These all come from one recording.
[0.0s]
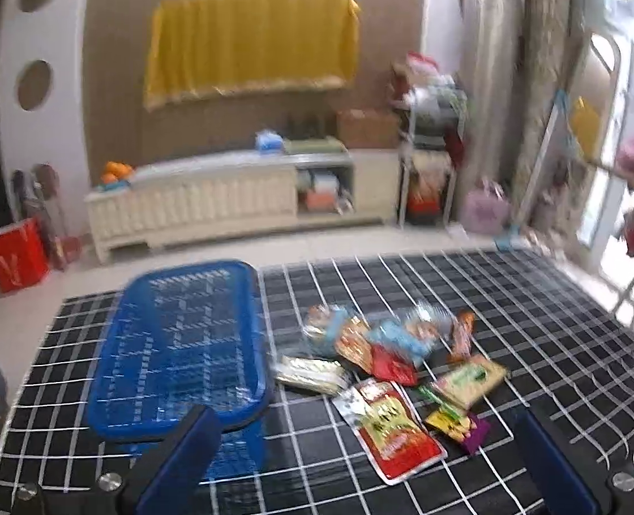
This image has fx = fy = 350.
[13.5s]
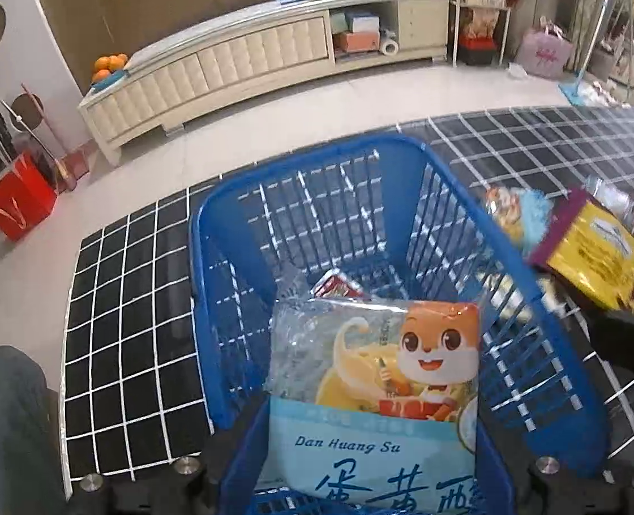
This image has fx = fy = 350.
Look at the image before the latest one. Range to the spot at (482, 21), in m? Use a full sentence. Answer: The range from the camera to the spot at (482, 21) is 1.55 m.
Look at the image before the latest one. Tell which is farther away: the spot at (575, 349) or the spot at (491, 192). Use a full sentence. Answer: Of the pair the spot at (575, 349) and the spot at (491, 192), the one farther out is the spot at (491, 192).
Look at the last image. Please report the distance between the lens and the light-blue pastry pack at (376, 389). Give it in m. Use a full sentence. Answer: Measured from the camera, the light-blue pastry pack at (376, 389) is 0.10 m away.
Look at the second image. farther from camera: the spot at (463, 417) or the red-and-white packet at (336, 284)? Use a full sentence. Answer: Measured from the camera, the farther of the spot at (463, 417) and the red-and-white packet at (336, 284) is the red-and-white packet at (336, 284).
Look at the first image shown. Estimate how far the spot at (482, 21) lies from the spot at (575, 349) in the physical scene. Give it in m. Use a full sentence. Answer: The 3D distance between the spot at (575, 349) and the spot at (482, 21) comes to 2.00 m.
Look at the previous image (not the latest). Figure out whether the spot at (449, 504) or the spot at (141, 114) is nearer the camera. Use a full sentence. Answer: When the spot at (141, 114) and the spot at (449, 504) are compared by distance to the camera, the closer is the spot at (449, 504).
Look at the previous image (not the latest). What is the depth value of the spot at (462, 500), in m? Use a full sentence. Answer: The estimated depth of the spot at (462, 500) from the camera is 0.27 m.
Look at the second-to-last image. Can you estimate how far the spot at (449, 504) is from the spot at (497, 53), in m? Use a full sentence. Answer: As the crow flies, the spot at (497, 53) to the spot at (449, 504) is 2.20 m.
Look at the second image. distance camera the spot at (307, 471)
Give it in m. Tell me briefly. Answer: The scene depth at the spot at (307, 471) is 0.09 m.
